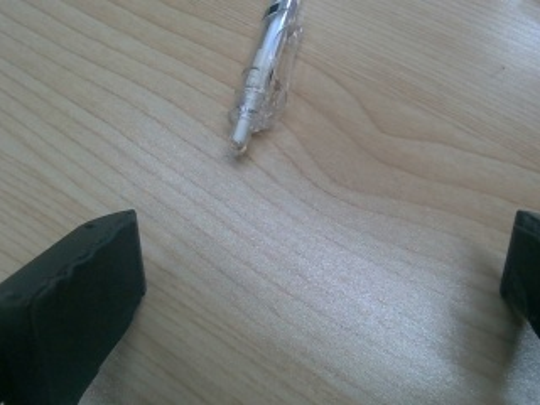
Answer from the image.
the point at (102, 44) camera depth: 141 mm
shallower of the point at (86, 233) and the point at (257, 172): the point at (86, 233)
depth of the pen at (269, 71): 121 mm
the point at (453, 172) distance to camera: 110 mm
straight-line distance the point at (198, 176) to the pen at (269, 71): 42 mm
depth at the point at (286, 220): 106 mm
depth reading for the point at (434, 56): 131 mm
